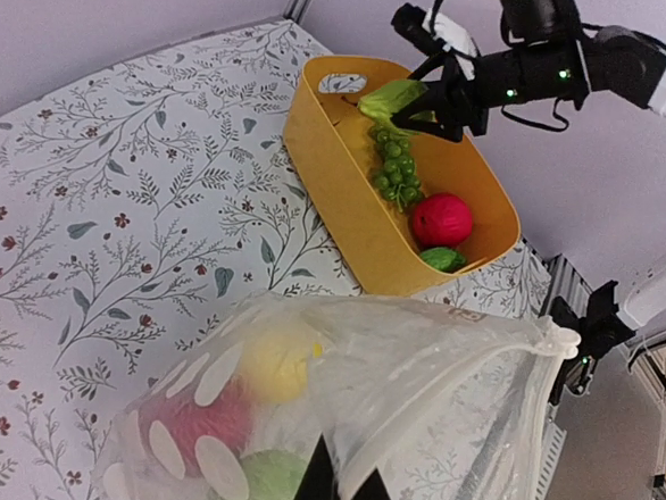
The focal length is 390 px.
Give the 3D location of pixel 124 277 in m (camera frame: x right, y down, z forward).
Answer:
(-0.202, 0.027, 0.338)

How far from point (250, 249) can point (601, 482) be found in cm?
66.8

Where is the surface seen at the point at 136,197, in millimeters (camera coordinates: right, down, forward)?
(-212, -57, 380)

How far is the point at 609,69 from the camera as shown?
254 mm

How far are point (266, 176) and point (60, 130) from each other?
267 mm

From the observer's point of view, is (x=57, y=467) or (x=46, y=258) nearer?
(x=57, y=467)

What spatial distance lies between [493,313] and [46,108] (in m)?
0.666

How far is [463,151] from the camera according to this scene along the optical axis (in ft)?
1.617

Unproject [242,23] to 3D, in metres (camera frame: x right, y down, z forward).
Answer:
(-0.168, -0.417, 0.619)

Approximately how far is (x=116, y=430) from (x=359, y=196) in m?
0.308

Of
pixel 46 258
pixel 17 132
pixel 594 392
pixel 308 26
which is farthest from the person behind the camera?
pixel 308 26

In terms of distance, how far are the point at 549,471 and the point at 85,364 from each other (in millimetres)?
586

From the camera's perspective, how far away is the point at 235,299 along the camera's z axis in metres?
0.378

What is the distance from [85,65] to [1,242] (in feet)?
0.912

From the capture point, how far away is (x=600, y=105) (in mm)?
488

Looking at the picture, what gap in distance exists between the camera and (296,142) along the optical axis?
18.00 inches

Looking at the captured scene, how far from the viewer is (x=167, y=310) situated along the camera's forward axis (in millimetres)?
343

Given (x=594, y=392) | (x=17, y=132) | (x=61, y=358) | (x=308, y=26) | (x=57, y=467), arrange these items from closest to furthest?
(x=57, y=467) < (x=61, y=358) < (x=17, y=132) < (x=594, y=392) < (x=308, y=26)

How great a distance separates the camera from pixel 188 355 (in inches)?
12.23

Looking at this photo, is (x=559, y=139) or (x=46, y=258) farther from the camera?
(x=559, y=139)

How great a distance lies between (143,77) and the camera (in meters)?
0.457

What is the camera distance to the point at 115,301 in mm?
324

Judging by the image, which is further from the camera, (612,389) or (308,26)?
(308,26)
